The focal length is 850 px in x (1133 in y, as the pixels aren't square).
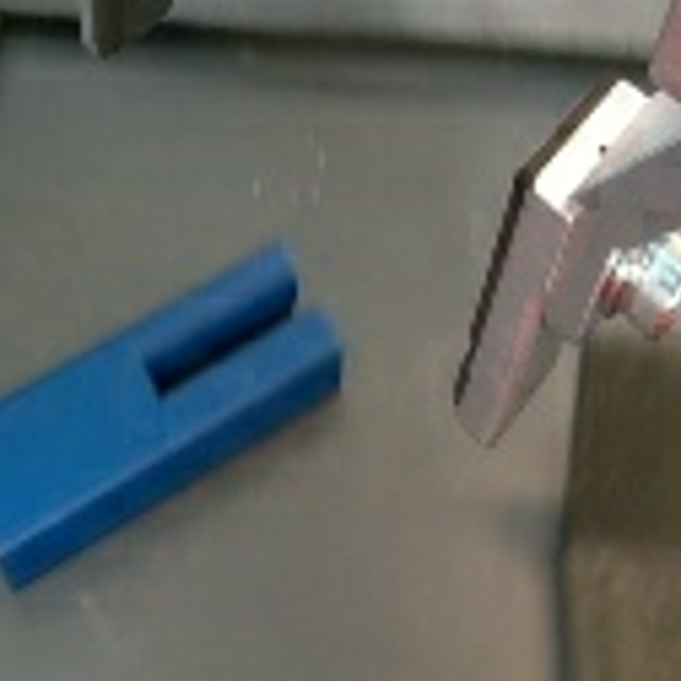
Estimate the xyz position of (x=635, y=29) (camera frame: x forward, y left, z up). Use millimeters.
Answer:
(305, -101, 81)

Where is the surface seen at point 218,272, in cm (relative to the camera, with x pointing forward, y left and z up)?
(26.5, 3.9, 1.6)

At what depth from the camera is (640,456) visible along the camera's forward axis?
211mm

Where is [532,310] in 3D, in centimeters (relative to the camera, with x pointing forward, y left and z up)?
(12.2, -2.6, 0.3)

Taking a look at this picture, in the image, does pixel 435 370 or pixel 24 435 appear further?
pixel 435 370

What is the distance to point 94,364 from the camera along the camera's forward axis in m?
0.227

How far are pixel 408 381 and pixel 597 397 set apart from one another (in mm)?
56

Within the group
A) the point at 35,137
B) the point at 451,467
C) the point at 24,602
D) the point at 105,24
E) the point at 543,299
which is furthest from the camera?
the point at 35,137

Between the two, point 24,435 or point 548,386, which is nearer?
point 24,435

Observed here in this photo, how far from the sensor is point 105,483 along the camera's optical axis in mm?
210

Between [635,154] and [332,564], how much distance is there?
0.434ft

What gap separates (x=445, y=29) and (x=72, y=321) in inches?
6.02

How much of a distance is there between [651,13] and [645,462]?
0.145 meters

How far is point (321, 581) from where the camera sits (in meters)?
0.216

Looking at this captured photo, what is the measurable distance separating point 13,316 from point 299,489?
0.101 metres

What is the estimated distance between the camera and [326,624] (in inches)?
8.27

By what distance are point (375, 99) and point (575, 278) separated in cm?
20.1

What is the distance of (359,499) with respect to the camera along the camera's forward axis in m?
0.227

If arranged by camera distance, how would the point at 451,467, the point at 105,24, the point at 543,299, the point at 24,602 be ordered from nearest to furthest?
the point at 543,299 → the point at 105,24 → the point at 24,602 → the point at 451,467

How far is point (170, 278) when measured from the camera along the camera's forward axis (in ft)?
0.864

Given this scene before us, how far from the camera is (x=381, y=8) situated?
30.8cm

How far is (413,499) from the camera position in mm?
228

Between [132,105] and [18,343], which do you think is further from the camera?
[132,105]
